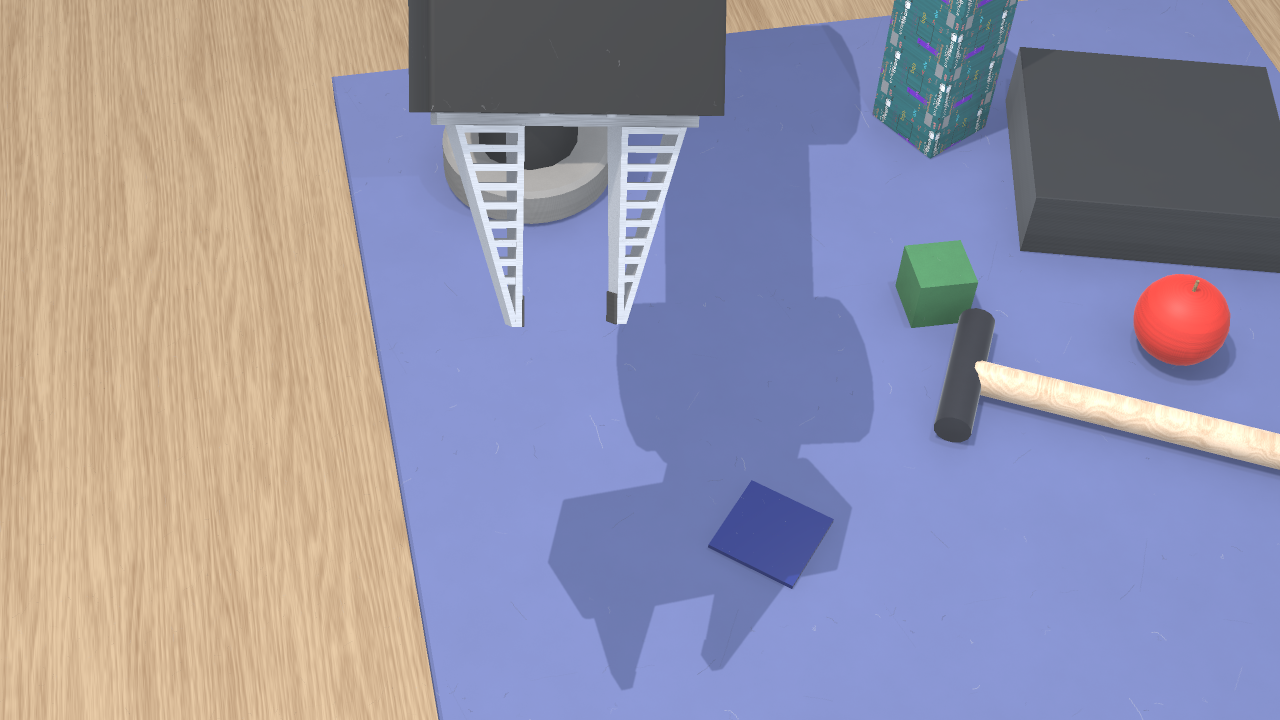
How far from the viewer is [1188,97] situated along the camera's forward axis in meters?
1.388

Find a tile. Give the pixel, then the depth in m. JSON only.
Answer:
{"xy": [771, 534], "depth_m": 1.156}

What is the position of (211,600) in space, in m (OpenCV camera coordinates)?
(-0.486, 0.273, 1.935)

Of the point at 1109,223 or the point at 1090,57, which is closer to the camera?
the point at 1109,223

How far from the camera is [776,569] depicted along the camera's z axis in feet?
3.732

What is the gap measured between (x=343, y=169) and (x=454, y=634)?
4.631 feet

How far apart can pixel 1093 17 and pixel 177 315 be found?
123.5cm

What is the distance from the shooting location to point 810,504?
1.178 m

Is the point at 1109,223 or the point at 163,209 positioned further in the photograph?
the point at 163,209

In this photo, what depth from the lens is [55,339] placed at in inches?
85.70

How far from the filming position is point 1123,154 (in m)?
1.340

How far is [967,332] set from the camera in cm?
125.5

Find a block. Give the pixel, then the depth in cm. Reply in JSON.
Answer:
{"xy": [935, 283], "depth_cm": 126.0}

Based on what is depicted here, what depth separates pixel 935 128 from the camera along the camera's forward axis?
1.390 metres

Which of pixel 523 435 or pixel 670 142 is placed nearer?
pixel 670 142

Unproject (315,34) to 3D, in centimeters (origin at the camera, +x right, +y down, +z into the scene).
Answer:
(-49.3, -49.5, 259.5)

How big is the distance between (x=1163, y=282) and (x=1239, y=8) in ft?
5.487

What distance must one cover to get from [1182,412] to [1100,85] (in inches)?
12.48

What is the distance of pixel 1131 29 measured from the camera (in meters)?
1.540
